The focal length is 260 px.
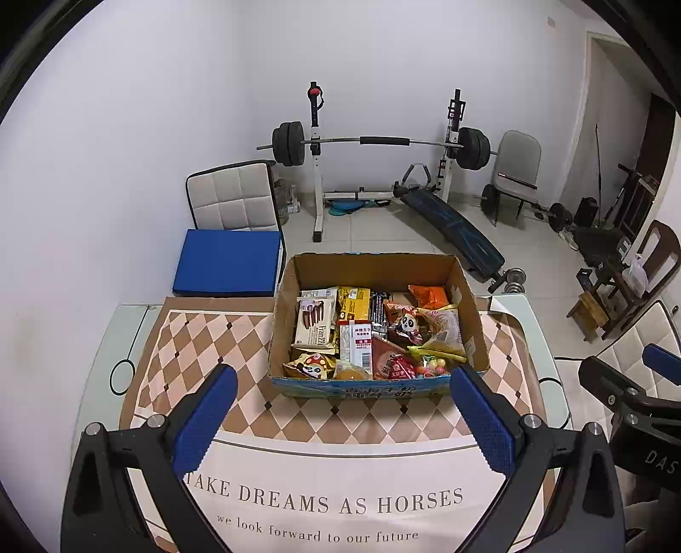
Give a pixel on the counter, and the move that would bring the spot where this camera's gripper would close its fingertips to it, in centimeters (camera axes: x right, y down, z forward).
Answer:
[540,374], offset (42.9, 15.3, 29.0)

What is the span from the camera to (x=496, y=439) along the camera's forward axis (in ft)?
0.227

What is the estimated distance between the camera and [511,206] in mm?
2159

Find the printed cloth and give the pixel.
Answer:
[324, 501]

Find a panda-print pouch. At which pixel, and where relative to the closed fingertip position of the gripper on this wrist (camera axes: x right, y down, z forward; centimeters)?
(406,325), offset (11.9, 3.5, 34.1)

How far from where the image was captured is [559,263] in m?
1.671

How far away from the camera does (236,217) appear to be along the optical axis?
41.77 inches

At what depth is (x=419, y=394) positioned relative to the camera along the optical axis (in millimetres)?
399

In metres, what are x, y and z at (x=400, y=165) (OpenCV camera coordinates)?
(0.478, -1.005, 1.933)

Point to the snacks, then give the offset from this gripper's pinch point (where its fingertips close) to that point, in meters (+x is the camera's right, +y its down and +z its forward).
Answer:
[377,341], offset (0.063, 0.061, 0.329)

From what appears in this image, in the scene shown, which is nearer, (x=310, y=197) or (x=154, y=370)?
(x=154, y=370)

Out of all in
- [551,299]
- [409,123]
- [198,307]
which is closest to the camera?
[198,307]

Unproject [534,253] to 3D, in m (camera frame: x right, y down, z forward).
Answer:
(1.609, -0.288, 1.744)

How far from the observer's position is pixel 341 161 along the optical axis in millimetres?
1930

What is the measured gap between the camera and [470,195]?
218.1cm

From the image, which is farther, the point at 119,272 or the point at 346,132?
the point at 346,132

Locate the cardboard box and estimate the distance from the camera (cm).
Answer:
(374, 266), 51.9 cm

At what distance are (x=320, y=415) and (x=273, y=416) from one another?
0.276ft

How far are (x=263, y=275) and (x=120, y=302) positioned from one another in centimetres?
54.1

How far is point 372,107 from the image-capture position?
1.598 m

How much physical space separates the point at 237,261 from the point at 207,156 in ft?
2.090

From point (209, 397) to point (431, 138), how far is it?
2217 millimetres

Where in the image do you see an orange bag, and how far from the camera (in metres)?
(427,294), 0.504 metres
